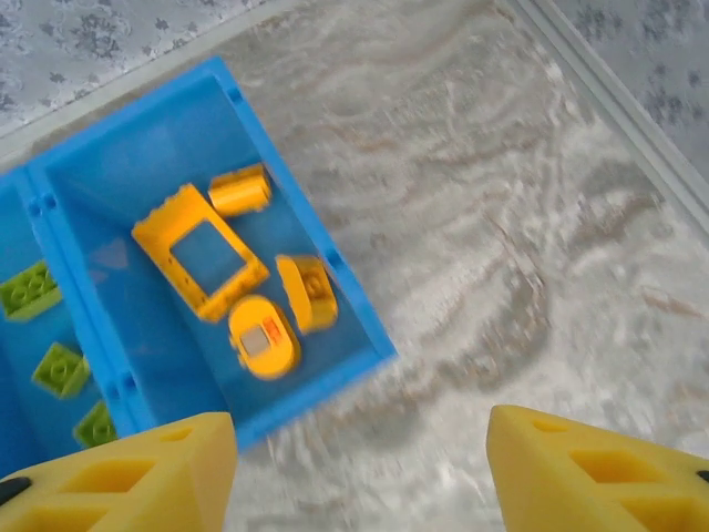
Q: What's the physical length of the orange lego located at 185,210? Use m. Number only.
A: 0.102
Q: Grasp planning: width of the orange lego located at 185,210? Use m. Number only.
A: 0.070
Q: How far back from the lens is the orange lego located at 185,210? Use m. Number only.
A: 0.367
Q: Can you tell how far the green lego located at 30,293 is from the camera? Use m. Number only.
A: 0.365
Q: Measure the orange lego located at 185,210 to the green lego located at 30,293, straight line. Use m. Number only.
A: 0.150
